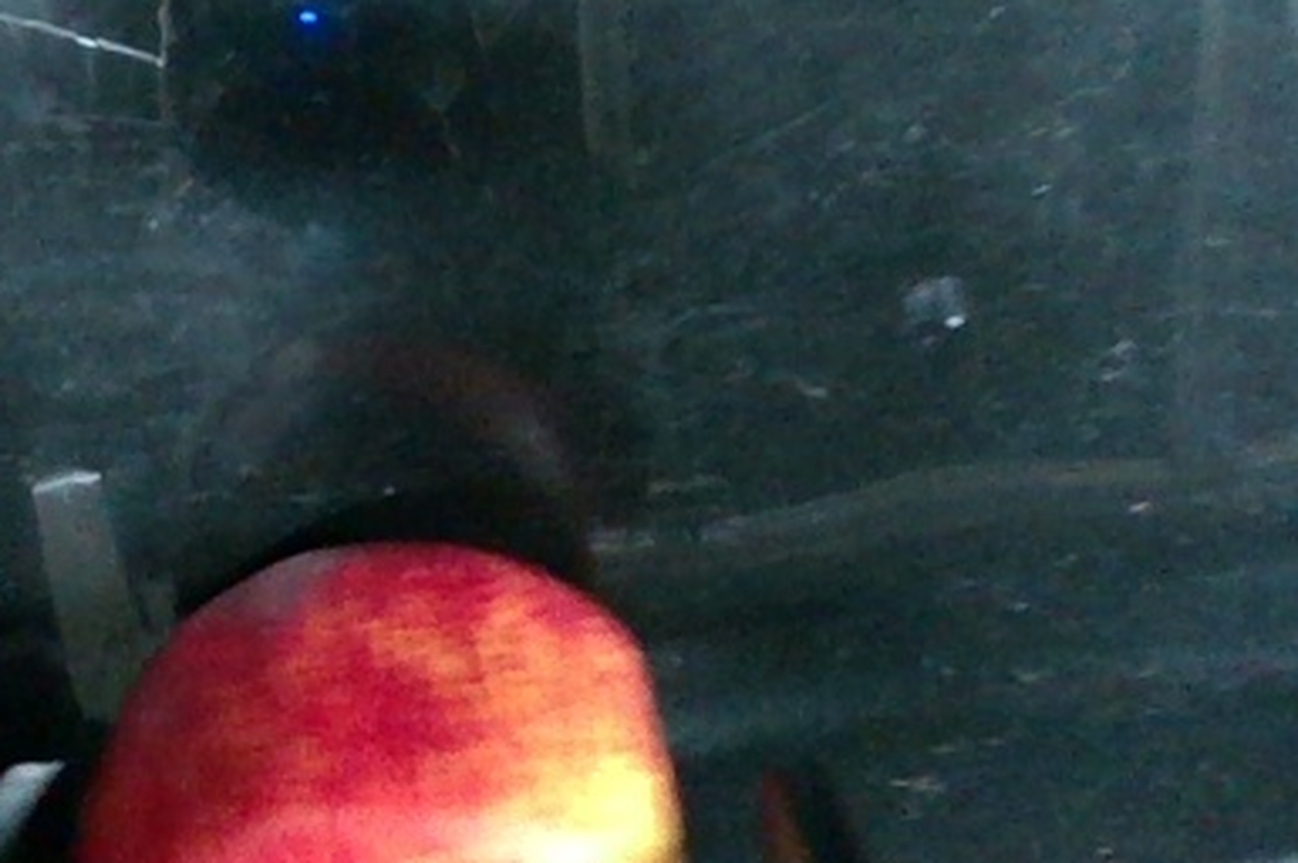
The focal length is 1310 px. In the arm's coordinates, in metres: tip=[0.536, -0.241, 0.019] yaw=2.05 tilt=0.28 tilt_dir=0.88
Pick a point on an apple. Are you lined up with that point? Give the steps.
Apple: at (386, 837)
Spot straight below the gripper: (420, 801)
Error right in the image ≈ -0.004 m
Error up in the image ≈ 0.019 m, after correcting for the viewing angle (in raw pixels, the point is below the landing spot)
Image right, in the arm's axes = (cos(yaw), sin(yaw)) = (cos(2.05), sin(2.05)) = (-0.461, 0.887)
Image up, in the arm's axes = (-sin(yaw), cos(yaw)) = (-0.887, -0.461)
Move = error right * image right + error up * image up = -0.004 * (-0.461, 0.887) + 0.019 * (-0.887, -0.461) = (-0.015, -0.012) m
Target = tip + move = (0.536, -0.241) + (-0.015, -0.012) = (0.521, -0.253) m
Length of the move = sqrt((-0.015)^2 + (-0.012)^2) = 0.019 m
Lined up (within 0.02 m)? 0.019 < 0.02, so yes
